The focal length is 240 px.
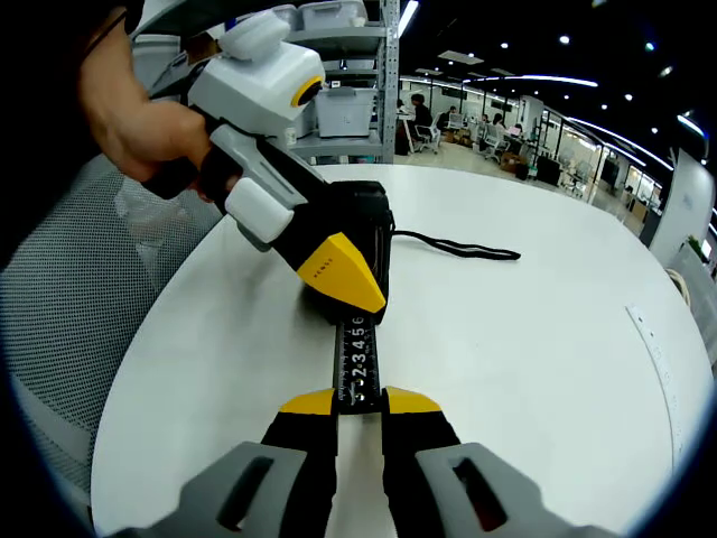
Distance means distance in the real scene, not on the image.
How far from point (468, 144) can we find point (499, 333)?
5.889m

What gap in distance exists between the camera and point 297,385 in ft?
0.429

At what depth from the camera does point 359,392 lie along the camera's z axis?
0.364 feet

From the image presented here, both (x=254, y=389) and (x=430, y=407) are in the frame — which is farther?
(x=254, y=389)

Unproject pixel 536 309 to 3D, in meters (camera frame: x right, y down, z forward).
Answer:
(0.158, 0.030, 0.173)

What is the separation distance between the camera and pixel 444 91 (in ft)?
14.169

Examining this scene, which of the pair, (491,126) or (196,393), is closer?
(196,393)

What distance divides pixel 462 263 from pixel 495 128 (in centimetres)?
516.3

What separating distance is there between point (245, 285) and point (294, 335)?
3.02 inches

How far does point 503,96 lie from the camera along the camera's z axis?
153.01 inches

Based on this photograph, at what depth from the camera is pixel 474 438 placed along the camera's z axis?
4.00 inches

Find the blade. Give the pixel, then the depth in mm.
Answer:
(356, 356), 130 mm

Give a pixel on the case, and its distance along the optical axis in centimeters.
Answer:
[356, 230], 13.1 centimeters

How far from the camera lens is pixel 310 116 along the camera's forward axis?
1.131m

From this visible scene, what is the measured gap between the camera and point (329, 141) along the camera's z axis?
3.117 ft

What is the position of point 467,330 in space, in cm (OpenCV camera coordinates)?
(7.8, 3.9, 16.2)

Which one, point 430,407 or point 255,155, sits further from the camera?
point 255,155

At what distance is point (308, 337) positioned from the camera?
15.8cm

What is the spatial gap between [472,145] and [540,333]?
579.2 centimetres
